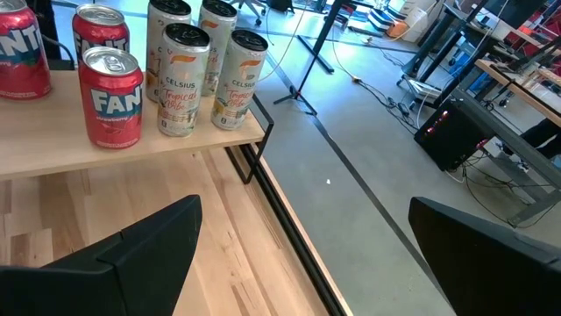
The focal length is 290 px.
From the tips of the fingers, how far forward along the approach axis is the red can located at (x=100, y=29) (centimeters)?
around 29.8 centimeters
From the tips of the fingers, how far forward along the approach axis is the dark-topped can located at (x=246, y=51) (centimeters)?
around 31.9 centimeters
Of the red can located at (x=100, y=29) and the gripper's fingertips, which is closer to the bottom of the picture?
the gripper's fingertips
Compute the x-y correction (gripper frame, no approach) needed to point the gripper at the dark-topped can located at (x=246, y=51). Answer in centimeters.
6.4 centimeters left, 5.7 centimeters up
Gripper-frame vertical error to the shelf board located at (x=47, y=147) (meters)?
0.055 meters down
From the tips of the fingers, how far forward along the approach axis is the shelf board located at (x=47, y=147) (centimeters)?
around 23.7 centimeters
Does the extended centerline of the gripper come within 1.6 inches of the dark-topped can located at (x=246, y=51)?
no
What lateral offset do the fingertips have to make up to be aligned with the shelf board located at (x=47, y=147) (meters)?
0.308 meters left
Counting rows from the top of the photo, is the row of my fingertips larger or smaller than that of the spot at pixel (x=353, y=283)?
smaller
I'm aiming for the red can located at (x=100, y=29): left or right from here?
left
